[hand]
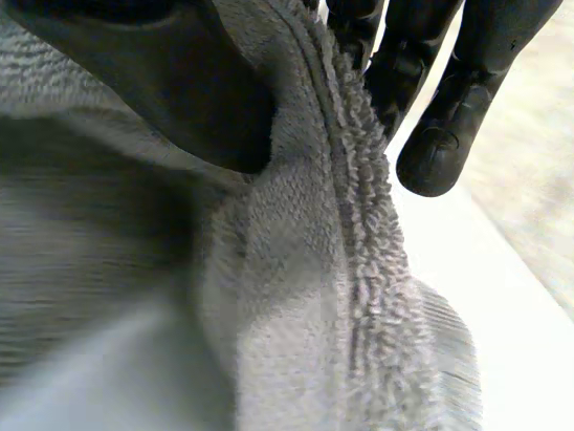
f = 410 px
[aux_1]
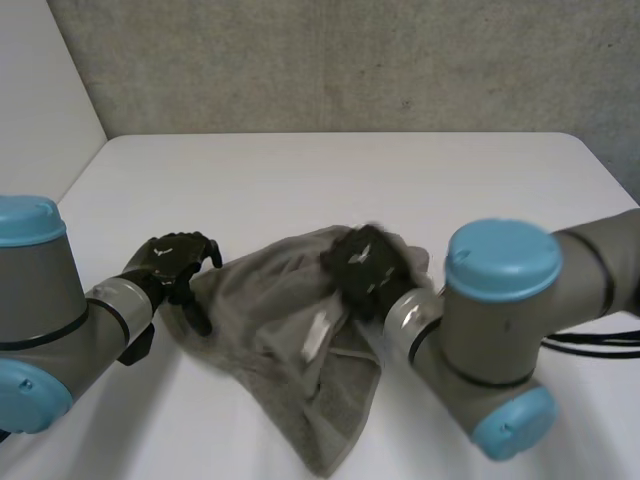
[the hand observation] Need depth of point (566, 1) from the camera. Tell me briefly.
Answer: Point (566, 1) is at a depth of 56.4cm.
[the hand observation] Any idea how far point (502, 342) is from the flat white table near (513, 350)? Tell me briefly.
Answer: The distance separating point (502, 342) and the flat white table near (513, 350) is roughly 1.6cm.
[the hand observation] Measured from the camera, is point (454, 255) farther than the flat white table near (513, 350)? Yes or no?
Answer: yes
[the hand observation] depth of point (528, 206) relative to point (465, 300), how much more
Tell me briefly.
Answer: Subtracting the depth of point (465, 300) from that of point (528, 206) gives 19.7cm.
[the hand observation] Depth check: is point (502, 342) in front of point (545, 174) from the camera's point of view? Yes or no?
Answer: yes
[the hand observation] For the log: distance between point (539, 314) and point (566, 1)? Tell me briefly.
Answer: Point (539, 314) and point (566, 1) sit about 44.3cm from each other.
